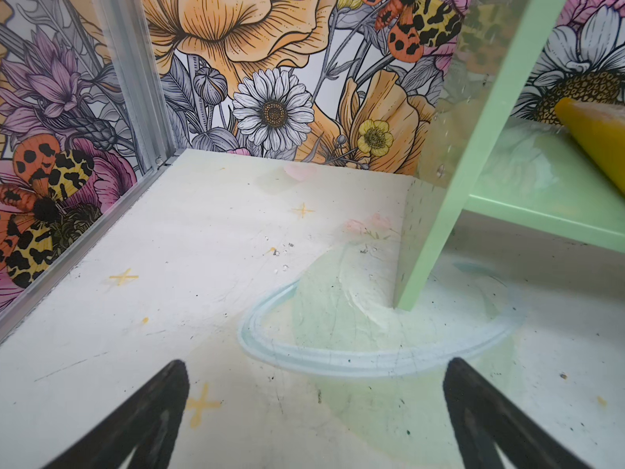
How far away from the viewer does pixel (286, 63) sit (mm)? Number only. 376
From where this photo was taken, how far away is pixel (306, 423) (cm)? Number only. 17.6
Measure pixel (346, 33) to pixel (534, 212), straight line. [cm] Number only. 32.3
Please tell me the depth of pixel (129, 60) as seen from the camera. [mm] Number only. 361
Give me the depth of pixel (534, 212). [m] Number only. 0.147
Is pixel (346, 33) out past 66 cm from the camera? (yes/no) no
